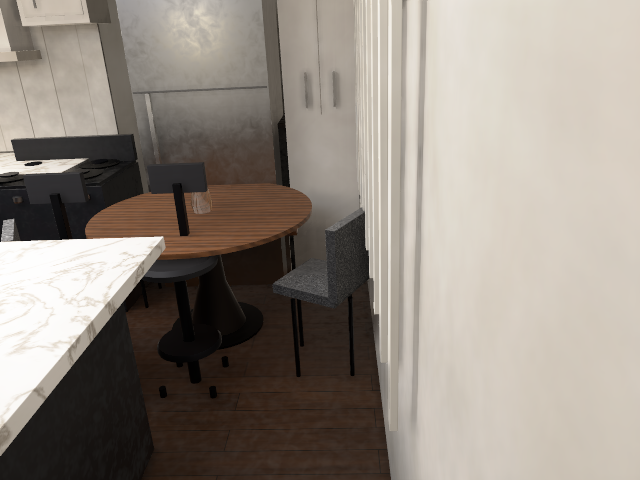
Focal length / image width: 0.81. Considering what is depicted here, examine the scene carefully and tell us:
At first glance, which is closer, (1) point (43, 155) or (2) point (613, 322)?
(2) point (613, 322)

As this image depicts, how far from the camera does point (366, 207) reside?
7.290ft

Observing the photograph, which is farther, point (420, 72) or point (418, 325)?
point (418, 325)

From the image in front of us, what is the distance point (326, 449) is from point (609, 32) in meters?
2.178

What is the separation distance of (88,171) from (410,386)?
8.798ft

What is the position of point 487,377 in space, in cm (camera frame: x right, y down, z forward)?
(18.7, 15.3, 58.0)

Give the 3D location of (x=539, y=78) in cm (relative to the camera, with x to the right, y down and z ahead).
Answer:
(17.0, -12.5, 40.2)

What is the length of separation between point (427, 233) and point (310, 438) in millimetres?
1606

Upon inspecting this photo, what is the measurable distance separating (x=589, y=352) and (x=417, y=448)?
3.185ft

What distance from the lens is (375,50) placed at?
1462 mm

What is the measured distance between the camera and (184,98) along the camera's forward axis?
127.85 inches

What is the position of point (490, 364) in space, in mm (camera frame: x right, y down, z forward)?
(185, 135, 566)

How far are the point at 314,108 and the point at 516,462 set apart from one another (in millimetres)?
3121

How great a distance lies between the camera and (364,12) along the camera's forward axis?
1.939 meters

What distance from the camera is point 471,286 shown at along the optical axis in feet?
2.102

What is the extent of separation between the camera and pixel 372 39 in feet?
4.762

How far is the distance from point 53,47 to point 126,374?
271.3 cm

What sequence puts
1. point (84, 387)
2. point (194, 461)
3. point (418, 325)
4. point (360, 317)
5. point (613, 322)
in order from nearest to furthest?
point (613, 322), point (418, 325), point (84, 387), point (194, 461), point (360, 317)

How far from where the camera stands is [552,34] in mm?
375

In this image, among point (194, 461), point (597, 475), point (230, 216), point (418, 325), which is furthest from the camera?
point (230, 216)

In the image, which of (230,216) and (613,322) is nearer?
(613,322)

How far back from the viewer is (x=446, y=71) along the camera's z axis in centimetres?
74.9

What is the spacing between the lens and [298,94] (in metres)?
3.381
